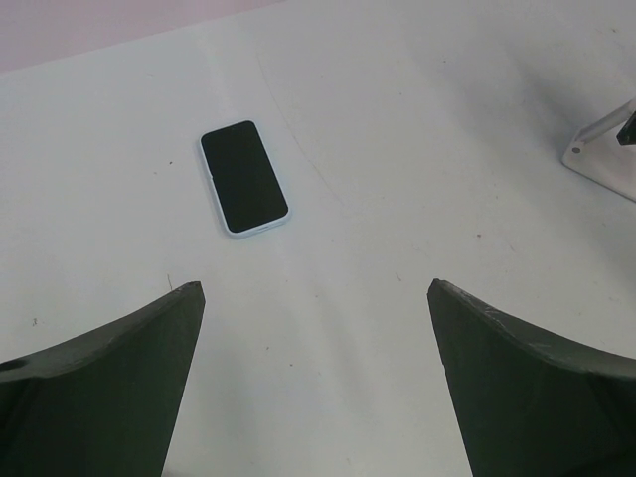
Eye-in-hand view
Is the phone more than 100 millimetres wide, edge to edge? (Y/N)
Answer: N.
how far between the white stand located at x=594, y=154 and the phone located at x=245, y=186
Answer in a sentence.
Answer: They're about 428 millimetres apart.
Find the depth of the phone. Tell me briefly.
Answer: Somewhere near 445 millimetres.
